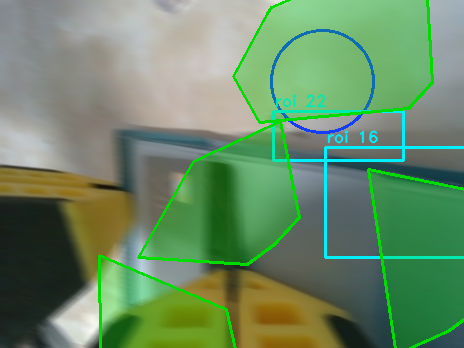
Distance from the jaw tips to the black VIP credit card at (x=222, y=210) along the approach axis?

I'd say 0.8 inches.

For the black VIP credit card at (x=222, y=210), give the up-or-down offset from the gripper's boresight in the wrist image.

Should be 0.7 inches up.

